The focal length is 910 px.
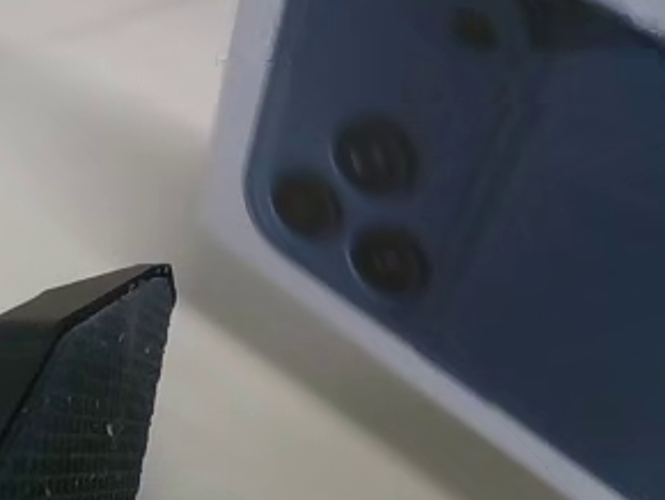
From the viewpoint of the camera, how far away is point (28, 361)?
7.4 centimetres

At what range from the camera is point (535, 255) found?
143 millimetres

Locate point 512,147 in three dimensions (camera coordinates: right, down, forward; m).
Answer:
(0.028, -0.016, 0.138)

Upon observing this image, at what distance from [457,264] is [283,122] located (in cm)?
4.1

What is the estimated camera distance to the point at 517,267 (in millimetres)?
146

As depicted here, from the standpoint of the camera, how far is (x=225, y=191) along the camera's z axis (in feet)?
0.59

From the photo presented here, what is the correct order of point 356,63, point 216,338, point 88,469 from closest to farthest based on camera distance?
point 88,469
point 356,63
point 216,338

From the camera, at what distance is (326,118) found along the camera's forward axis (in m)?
0.16

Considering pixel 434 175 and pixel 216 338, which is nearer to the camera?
pixel 434 175

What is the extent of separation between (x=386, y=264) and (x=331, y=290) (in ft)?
0.05

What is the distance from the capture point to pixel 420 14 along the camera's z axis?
13.8cm

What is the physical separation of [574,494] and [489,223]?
0.178 ft

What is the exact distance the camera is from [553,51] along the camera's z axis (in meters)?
0.13

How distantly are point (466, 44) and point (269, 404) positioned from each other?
0.319ft

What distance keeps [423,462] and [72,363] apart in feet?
0.43

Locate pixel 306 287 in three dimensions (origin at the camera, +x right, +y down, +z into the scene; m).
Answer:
(-0.005, 0.007, 0.179)

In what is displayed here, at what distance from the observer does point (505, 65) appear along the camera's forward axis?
0.438ft

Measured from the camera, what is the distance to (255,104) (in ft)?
0.54

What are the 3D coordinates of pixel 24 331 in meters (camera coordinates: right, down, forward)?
(-0.026, 0.007, 0.078)

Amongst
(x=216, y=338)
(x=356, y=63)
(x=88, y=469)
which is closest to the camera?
(x=88, y=469)

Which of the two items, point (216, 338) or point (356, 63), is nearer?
point (356, 63)

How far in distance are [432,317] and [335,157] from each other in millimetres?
34
